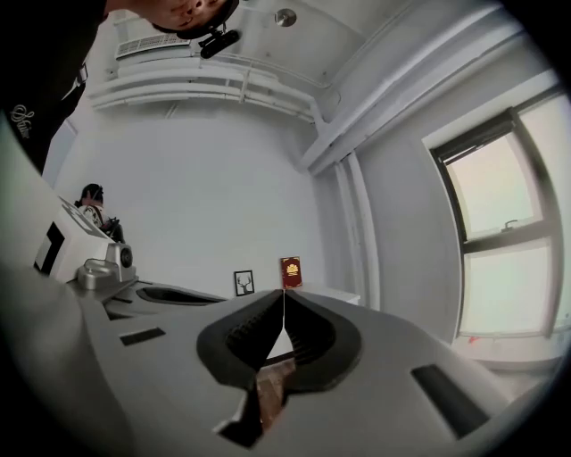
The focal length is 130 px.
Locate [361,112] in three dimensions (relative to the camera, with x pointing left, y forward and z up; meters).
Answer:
(-0.548, 0.736, 0.838)

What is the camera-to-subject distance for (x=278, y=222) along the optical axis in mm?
1284

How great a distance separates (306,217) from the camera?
55.92 inches

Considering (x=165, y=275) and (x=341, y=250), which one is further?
(x=341, y=250)

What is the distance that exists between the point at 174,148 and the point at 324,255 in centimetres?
192.1

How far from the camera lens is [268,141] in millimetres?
1456

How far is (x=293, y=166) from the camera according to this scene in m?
1.508

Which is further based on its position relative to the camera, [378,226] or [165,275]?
[378,226]

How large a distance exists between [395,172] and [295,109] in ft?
4.266

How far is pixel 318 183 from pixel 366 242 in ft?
2.995

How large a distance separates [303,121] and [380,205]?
5.735 ft

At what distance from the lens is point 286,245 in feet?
4.151

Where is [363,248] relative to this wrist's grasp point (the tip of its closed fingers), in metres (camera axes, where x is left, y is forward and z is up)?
(-0.681, 0.981, -0.145)

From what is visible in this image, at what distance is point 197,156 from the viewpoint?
3.574ft

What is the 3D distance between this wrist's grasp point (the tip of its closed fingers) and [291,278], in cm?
113.6

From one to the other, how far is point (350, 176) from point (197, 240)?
1507 millimetres

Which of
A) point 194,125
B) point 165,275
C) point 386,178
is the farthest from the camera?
point 194,125

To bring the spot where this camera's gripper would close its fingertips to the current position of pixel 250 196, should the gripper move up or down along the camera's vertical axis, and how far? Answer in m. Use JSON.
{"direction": "up", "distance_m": 0.329}

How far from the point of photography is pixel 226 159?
1203 millimetres

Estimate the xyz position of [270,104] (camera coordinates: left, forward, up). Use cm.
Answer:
(18.5, 122.4, 138.3)

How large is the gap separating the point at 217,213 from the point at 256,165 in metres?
0.644

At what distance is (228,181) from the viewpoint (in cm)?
117.1

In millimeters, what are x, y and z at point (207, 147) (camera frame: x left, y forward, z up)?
(812, 1146, 801)

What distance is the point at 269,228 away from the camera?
1.235 m

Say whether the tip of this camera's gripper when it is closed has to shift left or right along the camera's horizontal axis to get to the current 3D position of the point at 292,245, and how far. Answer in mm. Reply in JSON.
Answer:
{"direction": "right", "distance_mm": 57}

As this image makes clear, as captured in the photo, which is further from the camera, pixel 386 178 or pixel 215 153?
pixel 215 153

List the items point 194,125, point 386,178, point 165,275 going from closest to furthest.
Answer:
point 165,275 < point 386,178 < point 194,125
